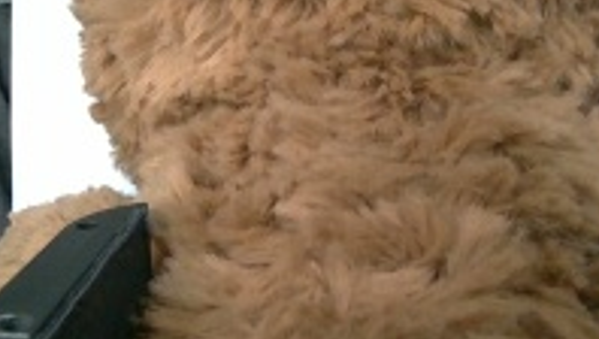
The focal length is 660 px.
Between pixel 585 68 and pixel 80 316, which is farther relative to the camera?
pixel 585 68

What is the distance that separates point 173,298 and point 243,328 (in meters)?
0.012

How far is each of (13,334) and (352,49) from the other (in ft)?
0.193

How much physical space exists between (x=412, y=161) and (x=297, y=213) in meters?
0.017

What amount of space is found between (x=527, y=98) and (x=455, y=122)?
0.014 metres

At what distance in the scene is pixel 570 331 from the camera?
81mm

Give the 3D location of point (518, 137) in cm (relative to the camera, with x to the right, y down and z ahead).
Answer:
(3.1, -0.4, 9.3)

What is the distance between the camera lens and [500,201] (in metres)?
0.089

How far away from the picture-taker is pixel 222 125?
0.323 feet

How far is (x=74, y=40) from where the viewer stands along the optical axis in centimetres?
25.0

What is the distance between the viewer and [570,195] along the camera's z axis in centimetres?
9.1

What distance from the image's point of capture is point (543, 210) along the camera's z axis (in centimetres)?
8.9

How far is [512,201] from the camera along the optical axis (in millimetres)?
89

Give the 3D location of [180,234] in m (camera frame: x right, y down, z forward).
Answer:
(-0.017, 0.009, 0.094)

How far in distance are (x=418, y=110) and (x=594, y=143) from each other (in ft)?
0.096

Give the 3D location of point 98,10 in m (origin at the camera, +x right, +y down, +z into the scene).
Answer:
(-0.035, -0.028, 0.116)

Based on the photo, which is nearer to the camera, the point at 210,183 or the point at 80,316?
the point at 80,316

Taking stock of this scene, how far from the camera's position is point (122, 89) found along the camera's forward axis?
113 millimetres

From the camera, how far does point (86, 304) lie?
7.4 centimetres

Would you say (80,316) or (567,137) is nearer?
(80,316)

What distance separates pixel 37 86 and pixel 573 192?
208 mm
